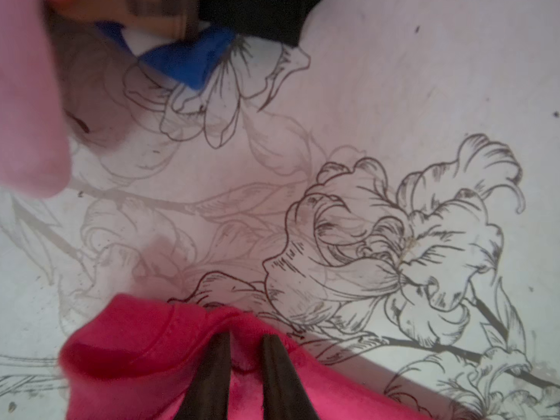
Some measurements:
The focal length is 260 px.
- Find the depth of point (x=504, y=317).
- About 12.2 cm
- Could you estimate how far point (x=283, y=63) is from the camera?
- About 8.3 cm
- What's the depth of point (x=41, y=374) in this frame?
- About 8.4 cm
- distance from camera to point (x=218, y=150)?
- About 8.4 cm
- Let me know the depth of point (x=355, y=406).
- About 10.5 cm
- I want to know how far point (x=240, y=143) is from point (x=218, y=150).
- About 0.8 cm
